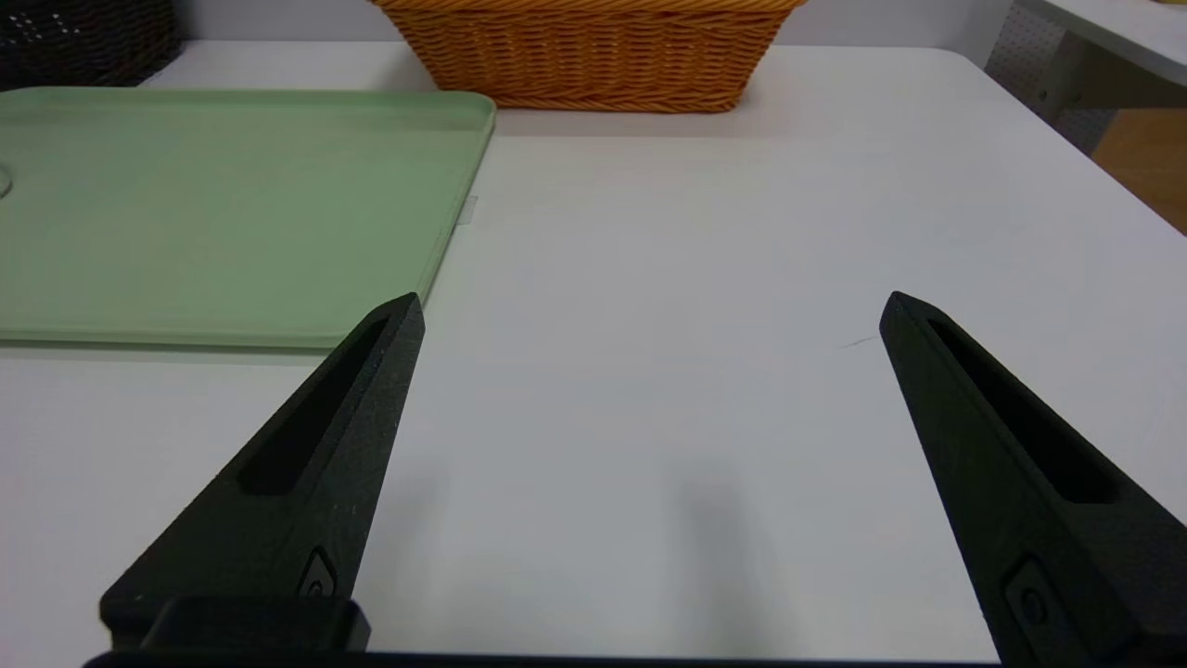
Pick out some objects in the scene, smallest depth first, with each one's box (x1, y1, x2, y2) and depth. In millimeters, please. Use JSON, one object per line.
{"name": "green tray", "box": [0, 88, 494, 348], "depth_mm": 338}
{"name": "brown wicker basket", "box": [372, 0, 806, 112], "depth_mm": 405}

